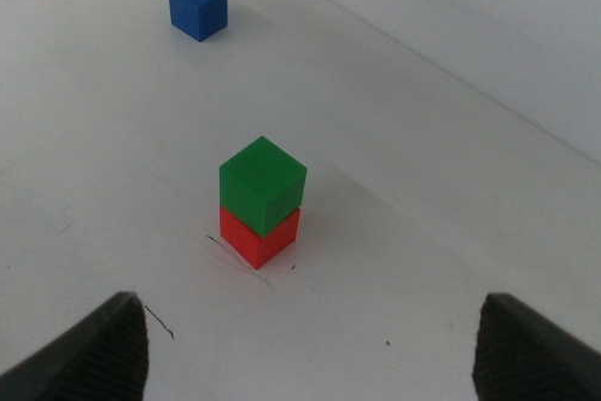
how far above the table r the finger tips 0.313 m
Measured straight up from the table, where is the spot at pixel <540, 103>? 0.025 m
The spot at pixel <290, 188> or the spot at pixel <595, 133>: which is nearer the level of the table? the spot at pixel <595, 133>
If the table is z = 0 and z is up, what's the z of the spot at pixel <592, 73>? 0.086 m
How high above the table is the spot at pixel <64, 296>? 0.000 m
